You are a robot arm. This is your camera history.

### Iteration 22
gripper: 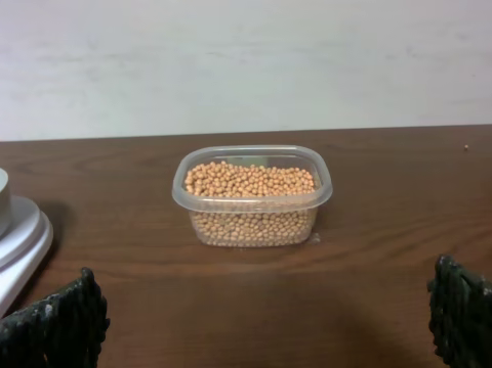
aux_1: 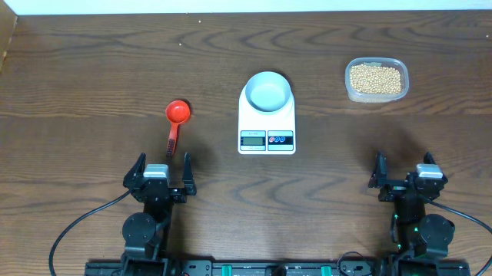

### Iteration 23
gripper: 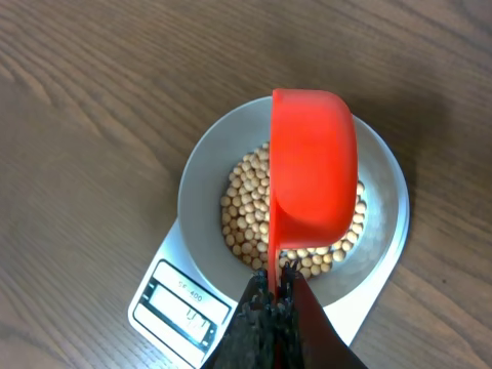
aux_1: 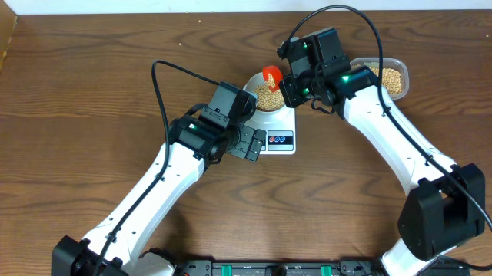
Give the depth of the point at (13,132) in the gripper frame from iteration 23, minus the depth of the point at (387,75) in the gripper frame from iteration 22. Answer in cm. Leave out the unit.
-21.3
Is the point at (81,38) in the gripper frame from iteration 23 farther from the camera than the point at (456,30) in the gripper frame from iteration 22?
No.
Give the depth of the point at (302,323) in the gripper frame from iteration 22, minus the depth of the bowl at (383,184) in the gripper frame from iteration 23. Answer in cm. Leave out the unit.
8.2
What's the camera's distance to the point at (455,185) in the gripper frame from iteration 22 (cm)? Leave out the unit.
44.3
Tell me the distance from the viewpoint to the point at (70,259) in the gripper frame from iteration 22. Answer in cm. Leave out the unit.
35.0
